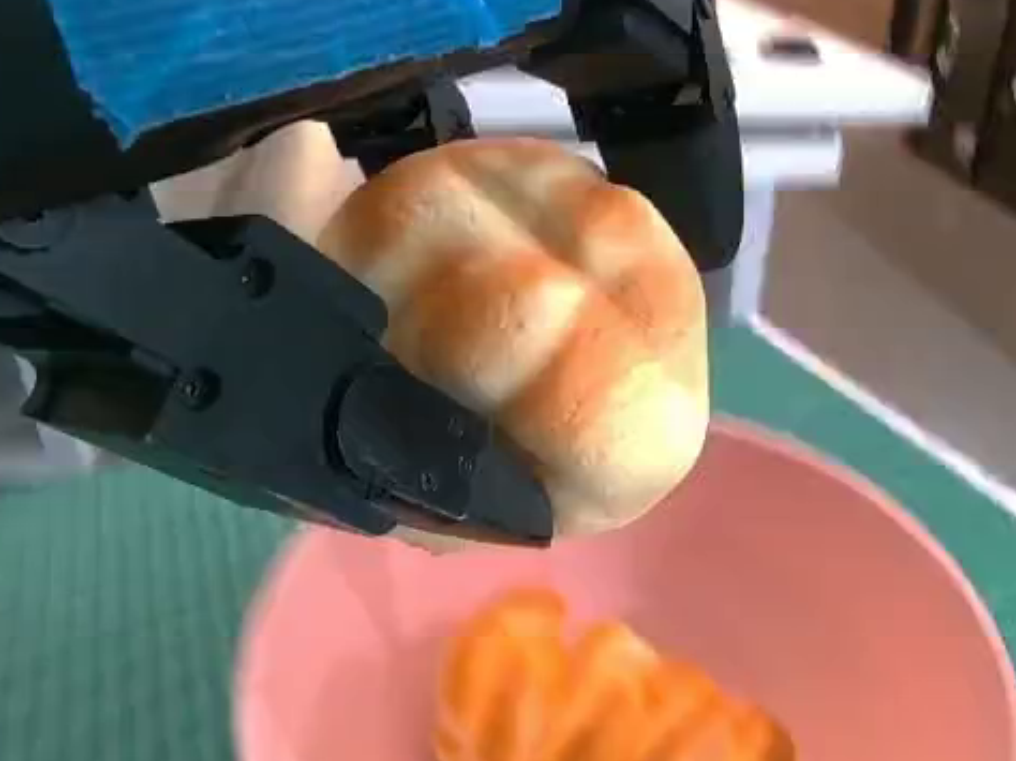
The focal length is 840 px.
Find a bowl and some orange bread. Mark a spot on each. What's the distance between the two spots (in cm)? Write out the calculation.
Bowl: pixel (873, 582), depth ≈ 26.9 cm
Orange bread: pixel (607, 710), depth ≈ 22.5 cm
Offset across the image ≈ 8.9 cm
Depth offset = 26.9 − 22.5 = 4.4 cm
Distance = √(offset across the image² + depth offset²) = √(8.9² + 4.4²) = 9.9 cm
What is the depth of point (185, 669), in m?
0.305
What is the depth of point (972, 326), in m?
2.089
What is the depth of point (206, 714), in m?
0.289
